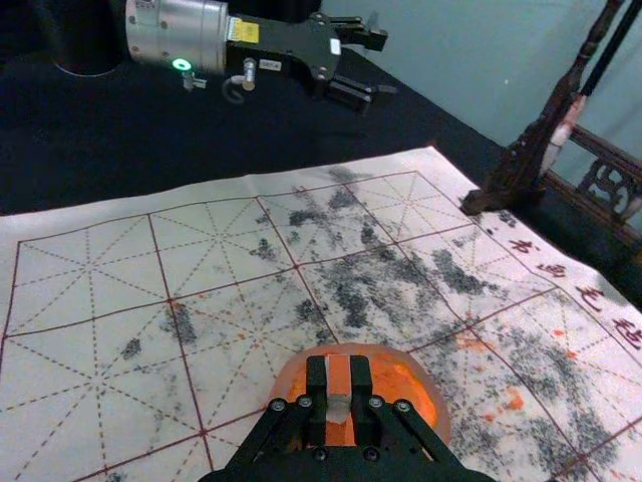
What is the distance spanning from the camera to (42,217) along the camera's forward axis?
0.329 metres

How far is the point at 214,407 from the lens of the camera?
0.230 m

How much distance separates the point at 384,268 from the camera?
33.3 cm

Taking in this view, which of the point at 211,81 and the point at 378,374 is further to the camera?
the point at 211,81

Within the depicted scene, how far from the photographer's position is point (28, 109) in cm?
45.5

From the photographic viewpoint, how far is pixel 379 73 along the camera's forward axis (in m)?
0.703

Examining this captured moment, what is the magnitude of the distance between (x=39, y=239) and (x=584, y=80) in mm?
554

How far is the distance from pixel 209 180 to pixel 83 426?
24.4cm

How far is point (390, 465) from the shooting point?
9.6 centimetres

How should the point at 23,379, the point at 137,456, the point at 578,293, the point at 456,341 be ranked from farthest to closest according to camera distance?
1. the point at 578,293
2. the point at 456,341
3. the point at 23,379
4. the point at 137,456

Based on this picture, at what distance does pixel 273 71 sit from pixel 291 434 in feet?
0.988

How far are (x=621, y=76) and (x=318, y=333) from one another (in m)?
0.406

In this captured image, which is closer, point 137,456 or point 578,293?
point 137,456

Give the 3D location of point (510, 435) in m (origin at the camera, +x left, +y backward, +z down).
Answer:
(-0.114, -0.233, 0.116)

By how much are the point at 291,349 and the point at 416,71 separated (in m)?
0.557

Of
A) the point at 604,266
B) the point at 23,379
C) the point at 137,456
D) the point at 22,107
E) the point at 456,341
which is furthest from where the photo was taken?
the point at 22,107

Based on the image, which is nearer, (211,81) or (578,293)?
(578,293)

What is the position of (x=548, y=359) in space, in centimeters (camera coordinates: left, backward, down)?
(-16.1, -27.4, 8.3)

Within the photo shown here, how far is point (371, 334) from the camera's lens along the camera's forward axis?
281 mm

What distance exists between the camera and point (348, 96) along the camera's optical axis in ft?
1.083

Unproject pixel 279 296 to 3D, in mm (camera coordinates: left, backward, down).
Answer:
(29, -297, 42)

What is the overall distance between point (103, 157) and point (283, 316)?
0.269 meters

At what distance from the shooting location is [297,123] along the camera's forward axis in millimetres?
515
